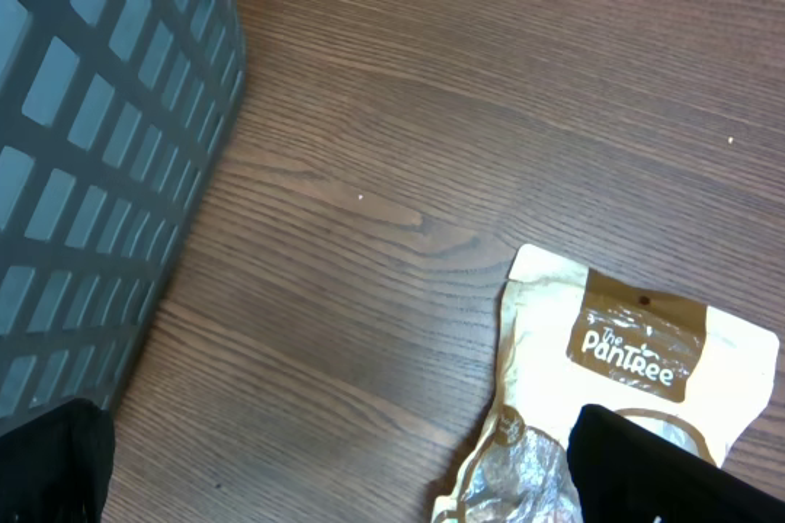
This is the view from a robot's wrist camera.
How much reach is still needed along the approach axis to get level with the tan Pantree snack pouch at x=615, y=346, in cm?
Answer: Approximately 15.4cm
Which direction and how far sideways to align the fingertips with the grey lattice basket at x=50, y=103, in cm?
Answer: 8.9cm left
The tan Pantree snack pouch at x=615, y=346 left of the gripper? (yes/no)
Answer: No
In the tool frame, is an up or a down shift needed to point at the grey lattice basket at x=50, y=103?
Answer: Up
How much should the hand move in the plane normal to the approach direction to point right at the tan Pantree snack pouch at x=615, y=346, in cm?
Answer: 16.6cm right, 9.2cm down
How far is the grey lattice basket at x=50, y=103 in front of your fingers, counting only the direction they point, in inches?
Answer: Approximately 3.4in
